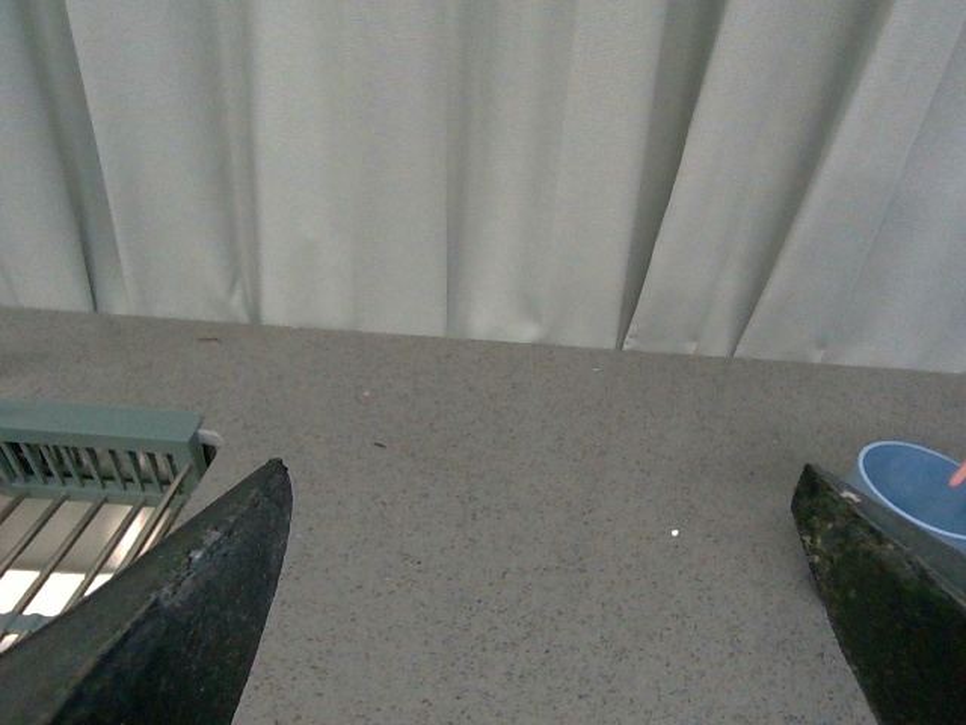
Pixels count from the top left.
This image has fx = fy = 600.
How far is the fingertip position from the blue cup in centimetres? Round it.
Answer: 41
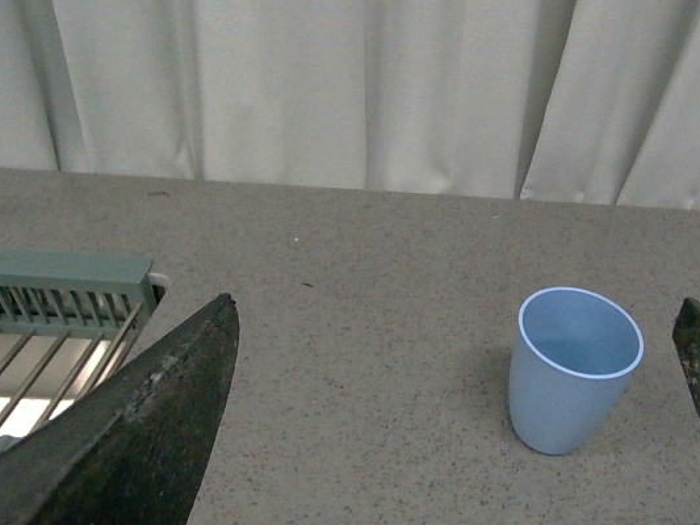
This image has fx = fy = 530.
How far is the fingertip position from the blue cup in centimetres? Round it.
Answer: 32
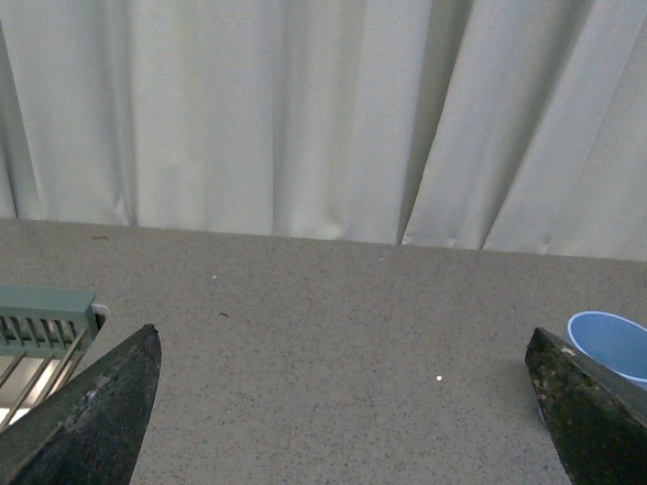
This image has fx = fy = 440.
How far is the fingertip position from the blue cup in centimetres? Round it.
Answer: 41
